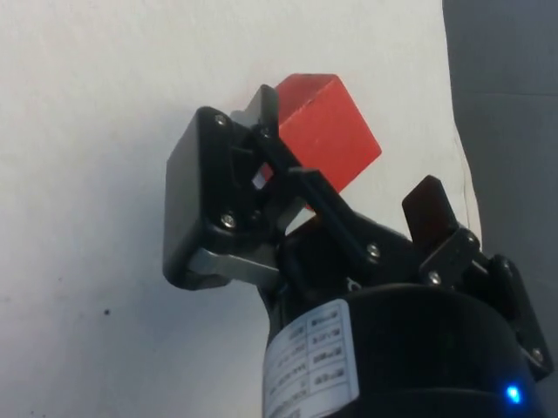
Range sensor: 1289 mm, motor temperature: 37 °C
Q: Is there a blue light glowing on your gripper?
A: Yes, there is
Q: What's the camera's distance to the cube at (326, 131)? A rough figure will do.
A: approx. 0.26 m
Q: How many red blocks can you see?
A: Just one
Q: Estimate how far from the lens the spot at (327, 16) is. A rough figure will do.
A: approx. 0.30 m
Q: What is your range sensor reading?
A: 1289 mm
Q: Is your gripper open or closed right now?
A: Open
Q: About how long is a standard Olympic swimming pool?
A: 50 metres
